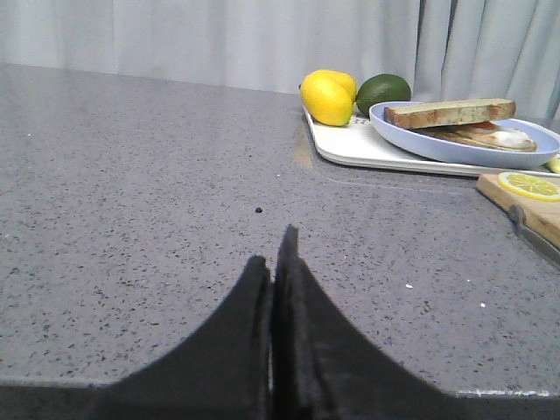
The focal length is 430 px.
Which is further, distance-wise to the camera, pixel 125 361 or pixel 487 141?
pixel 487 141

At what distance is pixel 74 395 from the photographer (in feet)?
0.581

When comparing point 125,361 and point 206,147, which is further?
point 206,147

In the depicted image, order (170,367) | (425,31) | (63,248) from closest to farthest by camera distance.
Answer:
(170,367)
(63,248)
(425,31)

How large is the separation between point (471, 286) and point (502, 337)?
4.6cm

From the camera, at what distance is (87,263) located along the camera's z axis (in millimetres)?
254

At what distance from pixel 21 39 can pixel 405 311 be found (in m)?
0.741

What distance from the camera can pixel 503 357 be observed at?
0.728ft

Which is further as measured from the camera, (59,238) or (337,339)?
(59,238)

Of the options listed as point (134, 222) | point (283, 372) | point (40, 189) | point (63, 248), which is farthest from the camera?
point (40, 189)

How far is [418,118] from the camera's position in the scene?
0.492 meters

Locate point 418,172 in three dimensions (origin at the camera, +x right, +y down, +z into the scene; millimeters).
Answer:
(148, -19, 463)

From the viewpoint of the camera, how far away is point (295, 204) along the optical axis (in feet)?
1.170

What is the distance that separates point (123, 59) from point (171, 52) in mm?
81

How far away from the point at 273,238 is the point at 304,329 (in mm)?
226

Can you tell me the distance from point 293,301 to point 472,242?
28.0 cm

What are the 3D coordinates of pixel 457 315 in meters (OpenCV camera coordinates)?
(0.102, 0.072, 0.249)

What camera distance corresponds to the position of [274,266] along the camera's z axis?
272mm

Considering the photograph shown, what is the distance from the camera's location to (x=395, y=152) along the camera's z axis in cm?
51.5

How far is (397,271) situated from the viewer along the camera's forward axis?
0.283 m

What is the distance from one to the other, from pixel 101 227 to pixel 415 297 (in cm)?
20.9

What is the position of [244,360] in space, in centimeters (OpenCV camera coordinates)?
(-0.5, 2.5, 6.5)

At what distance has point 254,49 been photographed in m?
0.739
